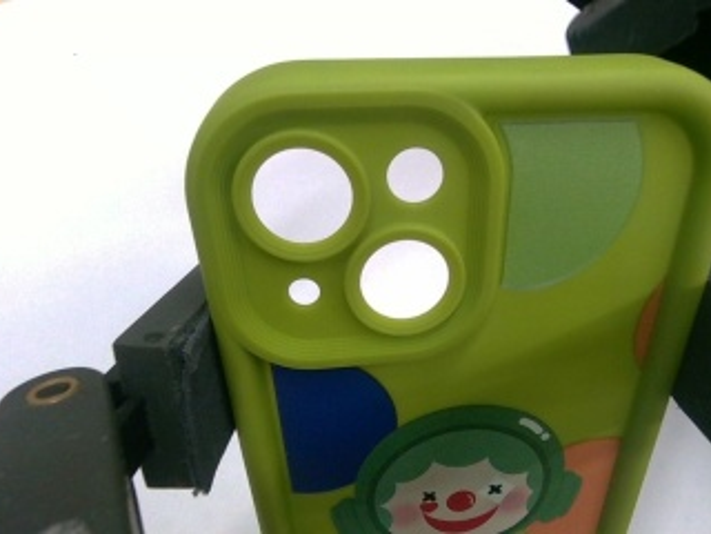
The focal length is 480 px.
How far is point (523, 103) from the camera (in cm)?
6.1
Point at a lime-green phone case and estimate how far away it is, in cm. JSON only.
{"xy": [465, 332], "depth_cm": 6.9}
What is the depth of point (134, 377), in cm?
6.5
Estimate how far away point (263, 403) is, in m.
0.07
